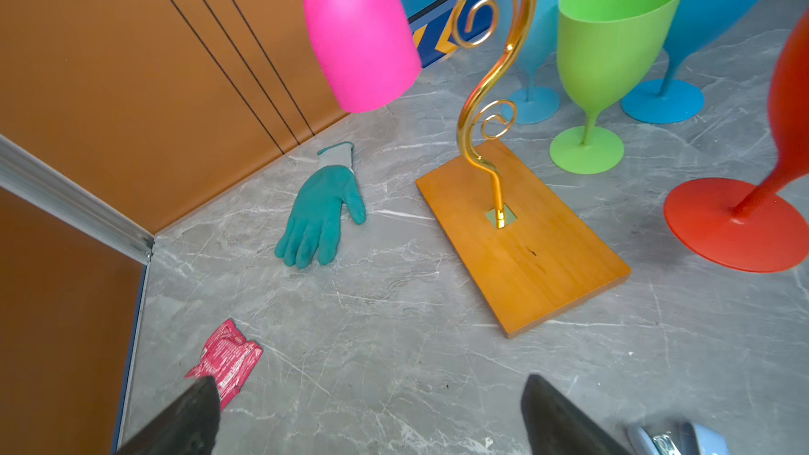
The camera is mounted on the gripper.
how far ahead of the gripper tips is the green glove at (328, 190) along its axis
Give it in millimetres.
375

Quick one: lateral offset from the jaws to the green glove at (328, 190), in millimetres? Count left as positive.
+60

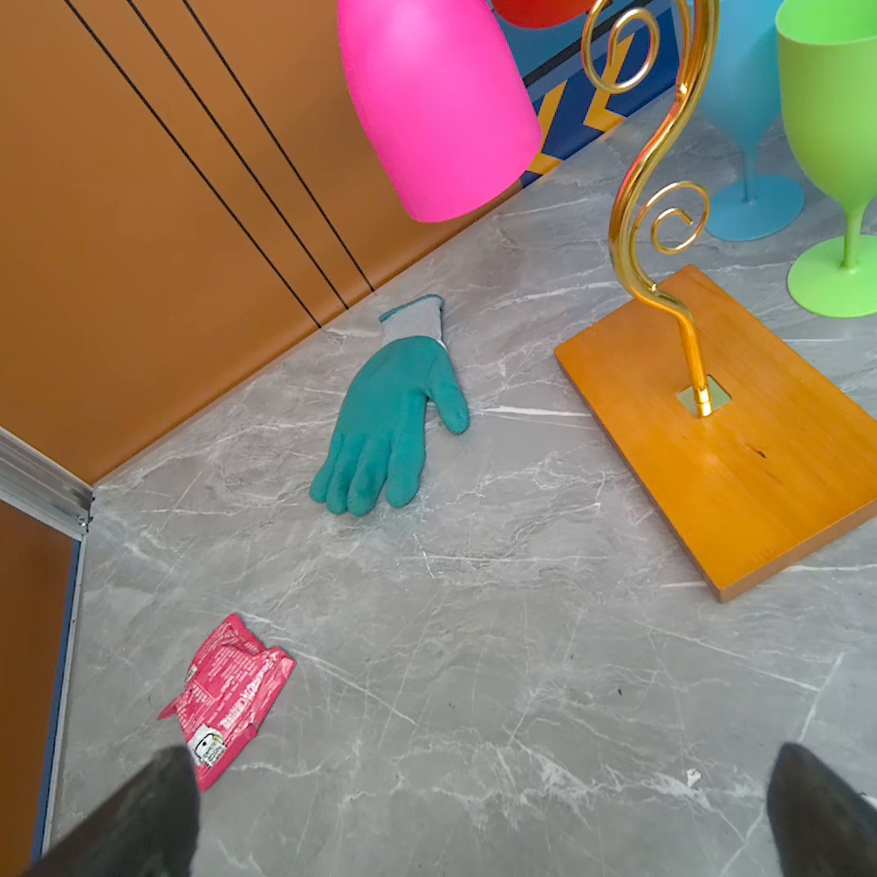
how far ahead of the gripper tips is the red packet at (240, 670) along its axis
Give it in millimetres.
239

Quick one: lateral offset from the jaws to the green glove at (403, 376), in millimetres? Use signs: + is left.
+63

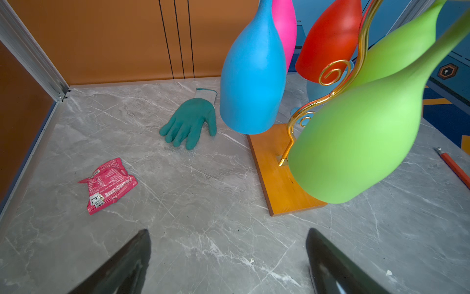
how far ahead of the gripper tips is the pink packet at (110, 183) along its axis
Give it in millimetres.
200

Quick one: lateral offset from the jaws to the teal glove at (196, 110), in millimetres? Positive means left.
+84

